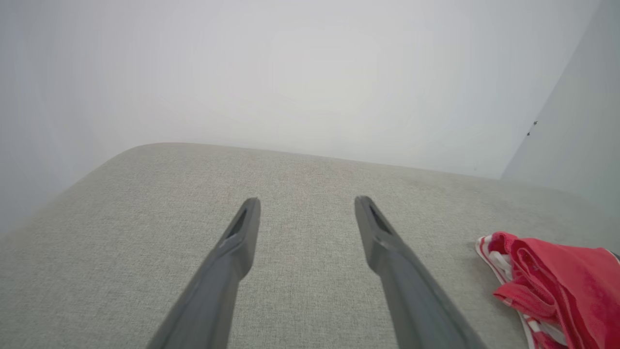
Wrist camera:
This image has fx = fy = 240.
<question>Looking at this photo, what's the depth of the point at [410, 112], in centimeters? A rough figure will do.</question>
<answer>Estimated at 66cm.</answer>
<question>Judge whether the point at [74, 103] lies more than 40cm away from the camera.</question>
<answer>yes</answer>
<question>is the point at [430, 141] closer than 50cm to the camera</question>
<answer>no</answer>
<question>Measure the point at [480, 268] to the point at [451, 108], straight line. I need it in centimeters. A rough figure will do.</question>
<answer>It's about 51cm.</answer>
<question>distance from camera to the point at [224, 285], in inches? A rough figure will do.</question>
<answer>Depth: 3in.</answer>
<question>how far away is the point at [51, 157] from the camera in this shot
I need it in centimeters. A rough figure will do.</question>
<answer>Around 66cm.</answer>
